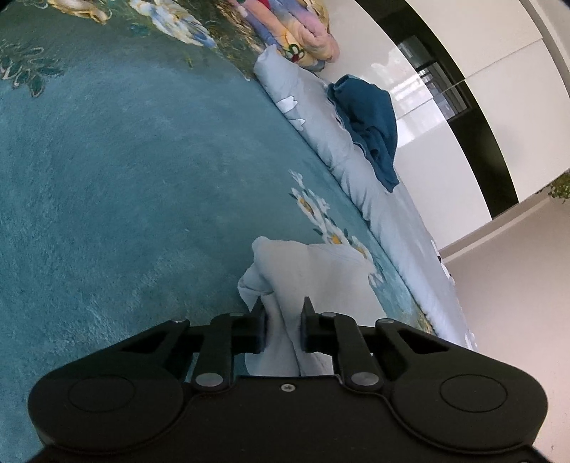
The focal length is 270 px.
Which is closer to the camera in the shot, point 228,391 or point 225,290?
point 228,391

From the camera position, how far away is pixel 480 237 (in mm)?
2946

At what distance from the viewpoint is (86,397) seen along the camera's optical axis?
0.04 meters

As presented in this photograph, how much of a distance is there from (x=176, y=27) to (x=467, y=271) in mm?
3542

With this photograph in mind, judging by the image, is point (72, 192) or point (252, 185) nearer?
point (72, 192)

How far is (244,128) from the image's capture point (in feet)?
0.99

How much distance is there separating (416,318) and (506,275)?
2.76 metres

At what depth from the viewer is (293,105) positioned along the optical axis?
428 mm

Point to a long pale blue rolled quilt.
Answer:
(356,171)

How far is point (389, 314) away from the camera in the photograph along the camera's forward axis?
381 millimetres

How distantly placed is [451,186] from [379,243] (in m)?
1.50

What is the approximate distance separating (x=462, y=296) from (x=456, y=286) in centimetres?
19.7

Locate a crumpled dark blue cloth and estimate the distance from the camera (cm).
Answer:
[371, 121], 60.2 cm

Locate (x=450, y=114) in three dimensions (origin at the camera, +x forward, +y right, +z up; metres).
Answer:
(1.382, 1.063, 0.816)

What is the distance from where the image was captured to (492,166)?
1440mm

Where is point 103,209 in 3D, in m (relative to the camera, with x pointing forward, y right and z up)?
(0.117, -0.099, 0.015)

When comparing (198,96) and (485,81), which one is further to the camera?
(485,81)

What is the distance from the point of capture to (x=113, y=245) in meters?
0.11

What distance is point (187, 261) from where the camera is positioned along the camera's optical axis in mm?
151
